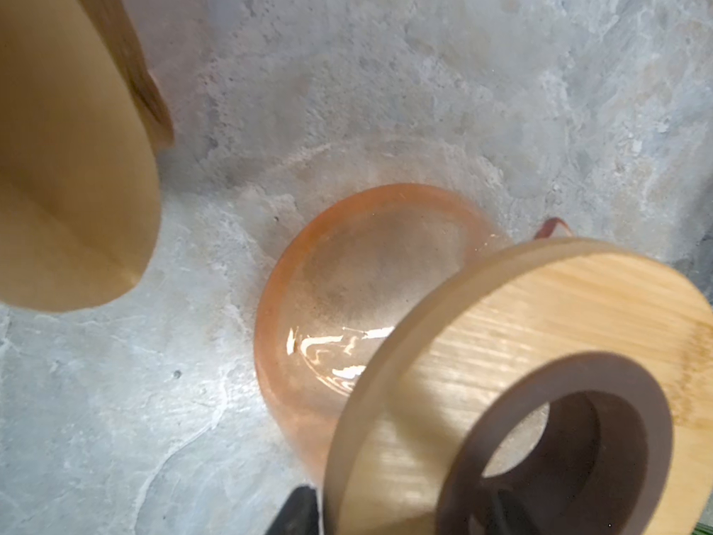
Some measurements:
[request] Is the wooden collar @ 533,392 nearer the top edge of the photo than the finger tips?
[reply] yes
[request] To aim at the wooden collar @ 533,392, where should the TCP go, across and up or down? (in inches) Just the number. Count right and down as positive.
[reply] 1.0, -0.9
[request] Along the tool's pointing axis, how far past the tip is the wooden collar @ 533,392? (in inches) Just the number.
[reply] 0.3
